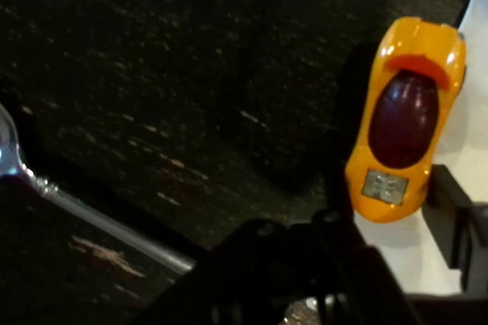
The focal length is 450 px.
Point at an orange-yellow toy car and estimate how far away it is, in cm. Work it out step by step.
Location: (418, 70)
Opposite edges: (370, 219), (433, 24)
Span in pixels = √((433 − 370)² + (219 − 24)²) = 205 px
Physical span ≈ 6.7 cm
Distance = focal length × physical span / span in pixels = 450 × 6.7 / 205 = 14.7 cm
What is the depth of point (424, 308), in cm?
9.3
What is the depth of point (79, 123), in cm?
18.0
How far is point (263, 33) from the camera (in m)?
0.173
